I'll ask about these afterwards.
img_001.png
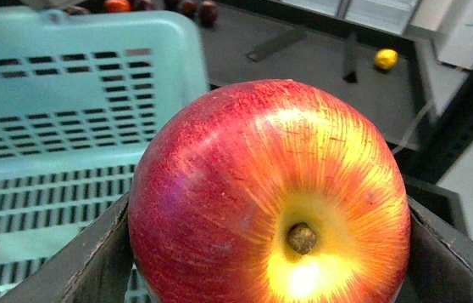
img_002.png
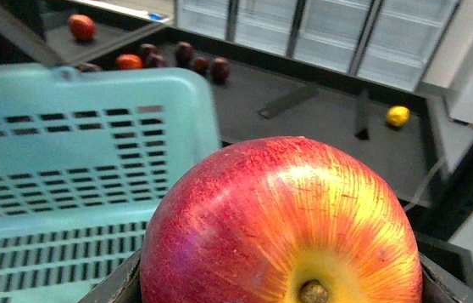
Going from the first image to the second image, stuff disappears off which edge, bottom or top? bottom
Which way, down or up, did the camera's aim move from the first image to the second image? up
